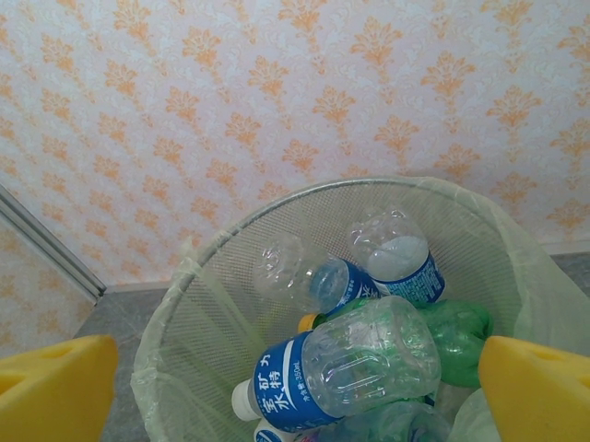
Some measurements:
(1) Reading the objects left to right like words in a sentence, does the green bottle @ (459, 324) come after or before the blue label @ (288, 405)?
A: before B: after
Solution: B: after
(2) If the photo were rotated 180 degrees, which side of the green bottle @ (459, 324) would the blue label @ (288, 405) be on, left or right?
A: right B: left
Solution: A: right
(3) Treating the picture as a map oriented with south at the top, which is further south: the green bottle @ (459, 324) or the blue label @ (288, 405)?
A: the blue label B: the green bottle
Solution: B: the green bottle
